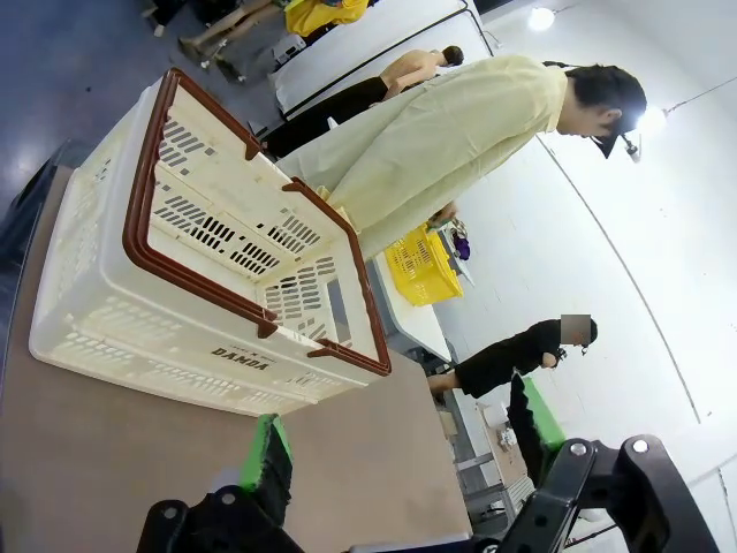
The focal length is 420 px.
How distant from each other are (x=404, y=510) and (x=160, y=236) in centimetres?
71.5

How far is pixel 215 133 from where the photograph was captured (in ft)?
1.443

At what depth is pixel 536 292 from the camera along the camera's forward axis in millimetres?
4303

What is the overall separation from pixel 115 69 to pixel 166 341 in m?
2.356

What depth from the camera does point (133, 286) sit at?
0.909 ft

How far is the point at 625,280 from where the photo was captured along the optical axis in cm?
381.4

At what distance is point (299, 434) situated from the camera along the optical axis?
0.635 m

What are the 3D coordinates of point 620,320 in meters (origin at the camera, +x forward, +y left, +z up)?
(3.731, -2.550, -0.377)

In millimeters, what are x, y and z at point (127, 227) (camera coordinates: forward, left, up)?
(260, 173, 40)

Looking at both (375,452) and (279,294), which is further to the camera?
(375,452)

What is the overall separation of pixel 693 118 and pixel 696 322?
2538 millimetres

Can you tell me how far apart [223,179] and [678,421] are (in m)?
4.333

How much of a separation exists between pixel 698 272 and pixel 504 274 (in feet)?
7.264

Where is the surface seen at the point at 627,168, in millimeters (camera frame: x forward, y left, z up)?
(4102, -2990, 1341)

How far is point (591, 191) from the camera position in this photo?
4.289 metres

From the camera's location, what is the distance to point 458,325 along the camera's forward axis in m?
4.653

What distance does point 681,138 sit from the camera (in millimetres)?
3770

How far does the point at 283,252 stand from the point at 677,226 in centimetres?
459.0

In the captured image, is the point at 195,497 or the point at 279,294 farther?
the point at 279,294

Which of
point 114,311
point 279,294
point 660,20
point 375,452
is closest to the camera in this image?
point 114,311

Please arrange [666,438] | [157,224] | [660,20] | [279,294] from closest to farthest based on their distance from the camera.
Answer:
1. [157,224]
2. [279,294]
3. [666,438]
4. [660,20]

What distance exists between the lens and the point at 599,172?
168.80 inches

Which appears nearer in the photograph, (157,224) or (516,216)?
(157,224)
